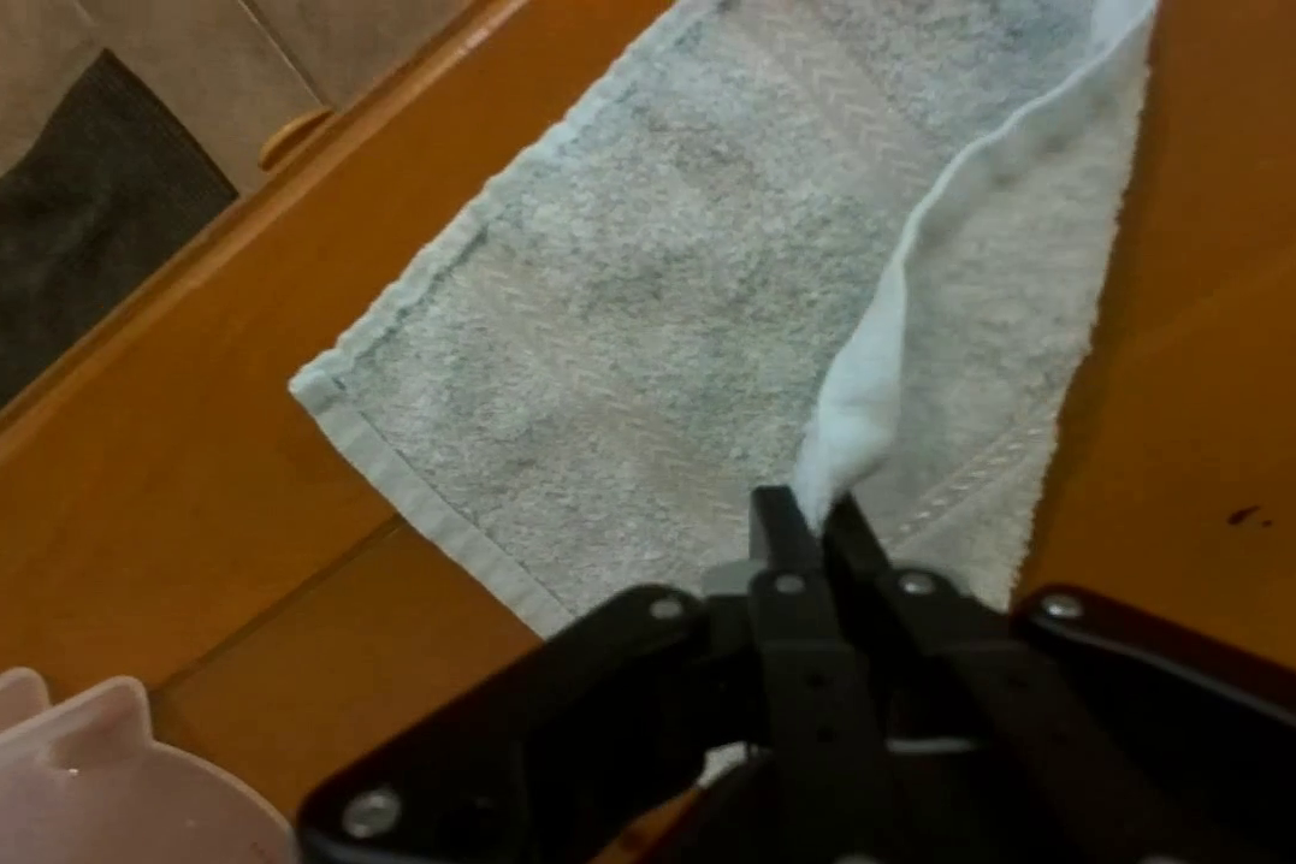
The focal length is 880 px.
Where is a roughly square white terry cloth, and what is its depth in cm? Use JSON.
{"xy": [821, 148], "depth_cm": 21.2}
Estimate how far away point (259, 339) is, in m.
0.238
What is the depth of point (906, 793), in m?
0.083
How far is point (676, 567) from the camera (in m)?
0.248
